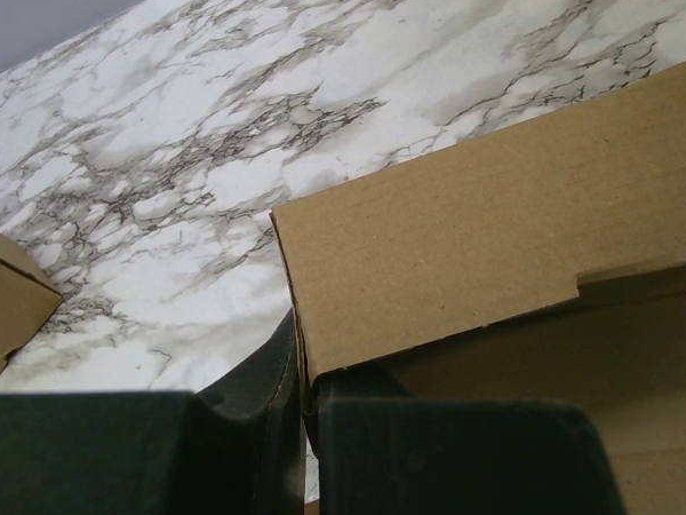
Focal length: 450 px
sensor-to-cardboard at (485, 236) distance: 9.2 cm
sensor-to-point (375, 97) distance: 28.1 cm
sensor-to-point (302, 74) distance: 32.2 cm
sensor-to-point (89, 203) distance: 33.1 cm
